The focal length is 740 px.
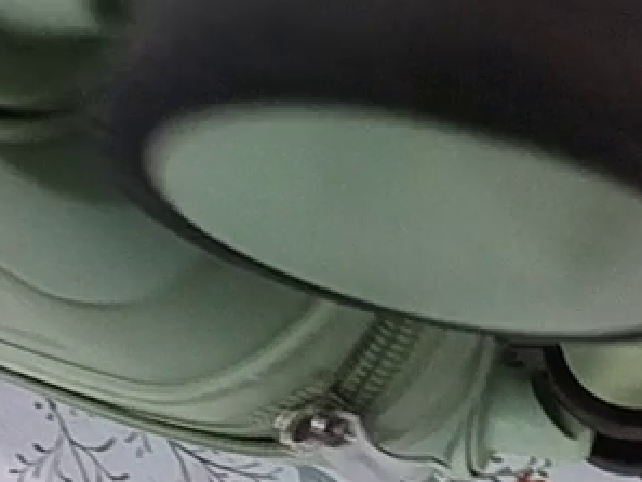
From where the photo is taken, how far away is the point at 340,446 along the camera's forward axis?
13.4cm

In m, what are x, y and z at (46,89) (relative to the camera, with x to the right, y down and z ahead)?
(-0.027, -0.014, 0.068)

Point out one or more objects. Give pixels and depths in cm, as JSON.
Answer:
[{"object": "blurred wheel", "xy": [439, 87], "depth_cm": 3.8}]

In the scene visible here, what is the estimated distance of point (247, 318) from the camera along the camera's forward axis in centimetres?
11.4

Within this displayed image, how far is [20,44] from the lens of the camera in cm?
6.4

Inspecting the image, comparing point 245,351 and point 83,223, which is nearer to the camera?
point 83,223

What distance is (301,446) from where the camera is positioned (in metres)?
0.13

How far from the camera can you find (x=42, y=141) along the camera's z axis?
73mm

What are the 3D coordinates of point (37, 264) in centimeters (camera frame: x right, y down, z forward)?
(-3.5, 0.3, 8.8)

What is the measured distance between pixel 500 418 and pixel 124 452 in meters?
0.16

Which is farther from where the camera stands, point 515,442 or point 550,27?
point 515,442

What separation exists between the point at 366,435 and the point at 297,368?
24mm

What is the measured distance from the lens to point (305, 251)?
6.5 cm

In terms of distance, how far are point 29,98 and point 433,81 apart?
46 mm

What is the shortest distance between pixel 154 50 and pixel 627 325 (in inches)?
1.79

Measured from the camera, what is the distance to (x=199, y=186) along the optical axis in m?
0.06

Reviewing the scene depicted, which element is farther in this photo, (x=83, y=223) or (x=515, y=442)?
(x=515, y=442)

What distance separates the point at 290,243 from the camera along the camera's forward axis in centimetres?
6.3
